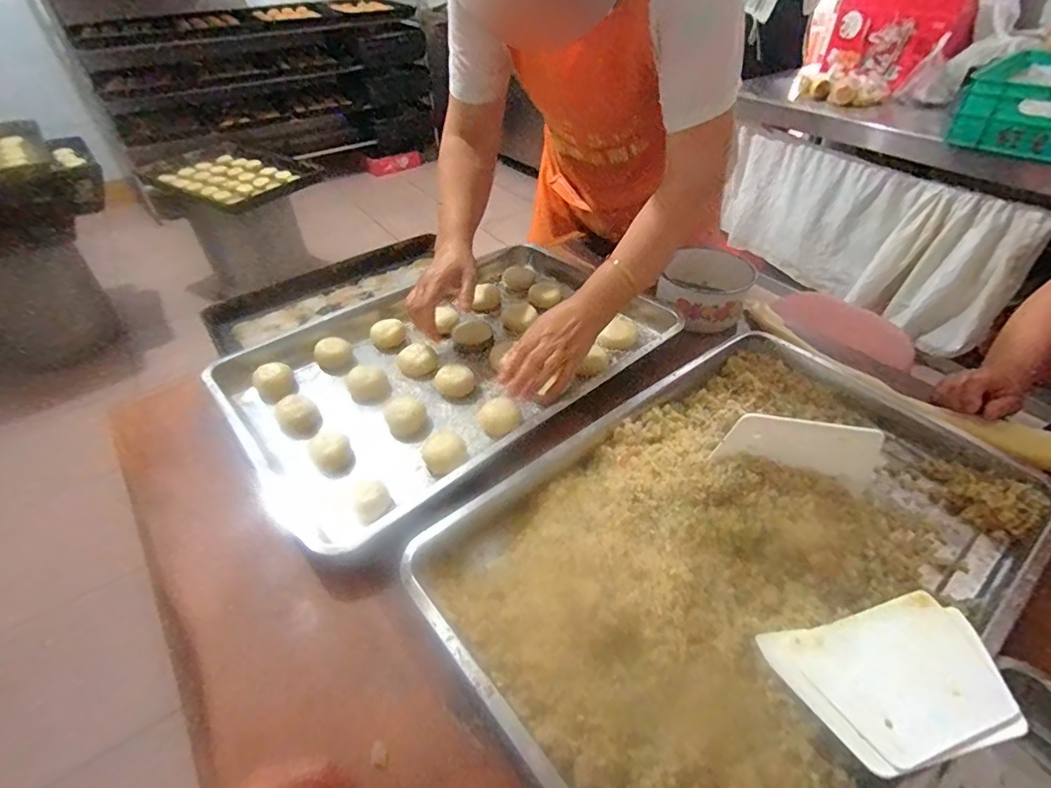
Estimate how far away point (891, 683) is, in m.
0.379
